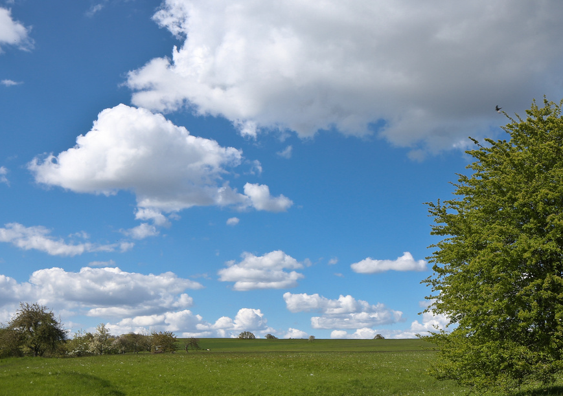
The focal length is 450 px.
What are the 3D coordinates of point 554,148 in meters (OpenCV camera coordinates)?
(10.68, -1.92, 16.20)

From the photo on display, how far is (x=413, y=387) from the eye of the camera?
36.8 meters

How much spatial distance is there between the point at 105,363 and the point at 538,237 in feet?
111

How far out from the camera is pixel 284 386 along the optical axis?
1349 inches

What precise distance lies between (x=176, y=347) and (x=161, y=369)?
33787mm

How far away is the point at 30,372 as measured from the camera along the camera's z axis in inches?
934

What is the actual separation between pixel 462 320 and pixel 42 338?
24.2 m

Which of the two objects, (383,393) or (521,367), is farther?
(383,393)

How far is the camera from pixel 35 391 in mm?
21566

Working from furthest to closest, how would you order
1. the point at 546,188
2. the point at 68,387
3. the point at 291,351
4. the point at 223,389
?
1. the point at 291,351
2. the point at 223,389
3. the point at 68,387
4. the point at 546,188

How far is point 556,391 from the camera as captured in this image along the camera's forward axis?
1766 centimetres

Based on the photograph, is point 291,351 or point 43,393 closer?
point 43,393

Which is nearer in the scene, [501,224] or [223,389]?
[501,224]

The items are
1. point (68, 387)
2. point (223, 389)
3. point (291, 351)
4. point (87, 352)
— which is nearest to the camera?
point (68, 387)

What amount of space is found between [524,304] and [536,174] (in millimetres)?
5001

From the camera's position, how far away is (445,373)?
60.8 ft

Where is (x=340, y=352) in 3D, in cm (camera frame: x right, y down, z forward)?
(989, 2482, 7333)

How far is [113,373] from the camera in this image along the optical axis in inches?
1270

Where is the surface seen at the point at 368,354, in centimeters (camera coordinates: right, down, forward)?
(1310, 2306, 6641)

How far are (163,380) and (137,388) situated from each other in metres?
3.18

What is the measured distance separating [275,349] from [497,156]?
69974 mm

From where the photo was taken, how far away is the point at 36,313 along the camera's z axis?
28.3m

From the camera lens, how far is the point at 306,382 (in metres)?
36.2
